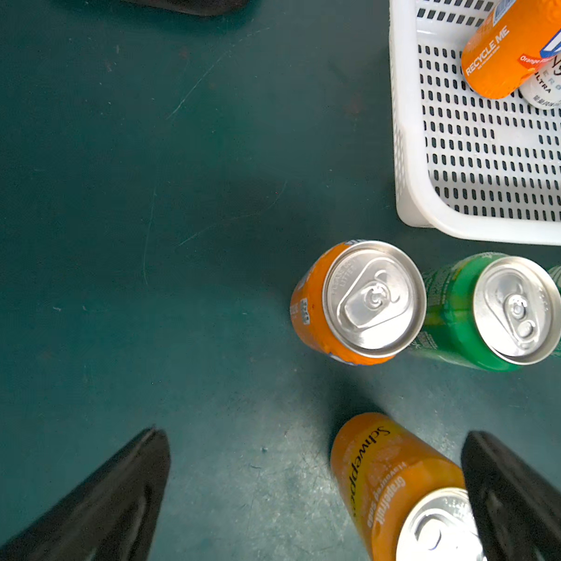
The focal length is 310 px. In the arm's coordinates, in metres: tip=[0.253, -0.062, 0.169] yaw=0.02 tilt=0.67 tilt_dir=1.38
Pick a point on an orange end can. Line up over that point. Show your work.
Orange end can: at (359, 295)
Going straight down, the gripper lands at: (283, 378)
Gap right in the image ~ 0.029 m
Gap up in the image ~ 0.049 m
Image right, in the arm's axes = (cos(yaw), sin(yaw)) = (cos(0.02), sin(0.02)) = (1.000, 0.020)
Image up, in the arm's axes = (-sin(yaw), cos(yaw)) = (-0.020, 1.000)
Move = gap right * image right + gap up * image up = 0.029 * (1.000, 0.020) + 0.049 * (-0.020, 1.000) = (0.028, 0.050) m
Goal = tip + move = (0.253, -0.062) + (0.028, 0.050) = (0.281, -0.012) m
Distance to move = sqrt(0.028**2 + 0.050**2) = 0.057 m
Lined up to begin with (within 0.02 m)? 0.057 >= 0.02, so no
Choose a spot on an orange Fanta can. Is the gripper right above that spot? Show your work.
Orange Fanta can: at (528, 30)
Going straight down, the gripper lands at: (283, 378)
Gap right in the image ~ 0.184 m
Gap up in the image ~ 0.251 m
Image right, in the arm's axes = (cos(yaw), sin(yaw)) = (cos(0.02), sin(0.02)) = (1.000, 0.020)
Image up, in the arm's axes = (-sin(yaw), cos(yaw)) = (-0.020, 1.000)
Move = gap right * image right + gap up * image up = 0.184 * (1.000, 0.020) + 0.251 * (-0.020, 1.000) = (0.179, 0.255) m
Goal = tip + move = (0.253, -0.062) + (0.179, 0.255) = (0.432, 0.193) m
Distance to move = sqrt(0.179**2 + 0.255**2) = 0.312 m
Lined up (within 0.02 m)? 0.312 >= 0.02, so no
